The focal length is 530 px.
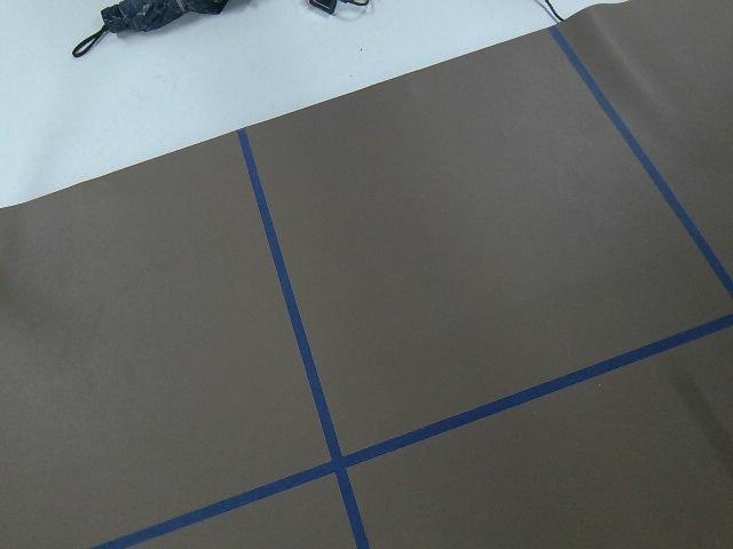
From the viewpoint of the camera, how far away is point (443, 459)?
18.28 inches

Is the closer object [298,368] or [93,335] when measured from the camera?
[298,368]

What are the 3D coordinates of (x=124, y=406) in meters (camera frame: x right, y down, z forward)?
(-0.233, 0.124, 0.511)

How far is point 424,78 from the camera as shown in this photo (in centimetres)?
63.8

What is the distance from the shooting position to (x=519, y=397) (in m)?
0.48

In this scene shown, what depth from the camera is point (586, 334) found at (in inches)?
19.52

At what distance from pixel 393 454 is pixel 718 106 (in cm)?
51.2

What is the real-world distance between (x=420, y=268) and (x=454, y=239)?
1.84 inches

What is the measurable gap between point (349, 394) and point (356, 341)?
0.167ft

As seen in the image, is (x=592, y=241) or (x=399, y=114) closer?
(x=592, y=241)

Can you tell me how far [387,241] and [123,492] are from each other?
0.34 metres

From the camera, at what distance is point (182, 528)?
18.19 inches

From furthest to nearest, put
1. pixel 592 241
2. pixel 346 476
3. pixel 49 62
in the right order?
pixel 49 62 → pixel 592 241 → pixel 346 476

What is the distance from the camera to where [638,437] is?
456 millimetres

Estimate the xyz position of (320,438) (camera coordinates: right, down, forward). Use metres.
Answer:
(-0.042, 0.146, 0.481)

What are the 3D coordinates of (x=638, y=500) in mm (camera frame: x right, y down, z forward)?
(223, 183, 436)

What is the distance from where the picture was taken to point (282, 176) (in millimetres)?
601

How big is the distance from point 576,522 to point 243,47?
0.78 metres

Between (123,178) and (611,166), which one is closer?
(611,166)

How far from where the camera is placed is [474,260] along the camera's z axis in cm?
53.7

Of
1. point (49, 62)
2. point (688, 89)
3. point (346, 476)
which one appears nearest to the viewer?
point (346, 476)

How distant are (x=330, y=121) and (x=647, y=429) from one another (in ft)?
1.50

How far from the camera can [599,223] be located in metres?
0.54
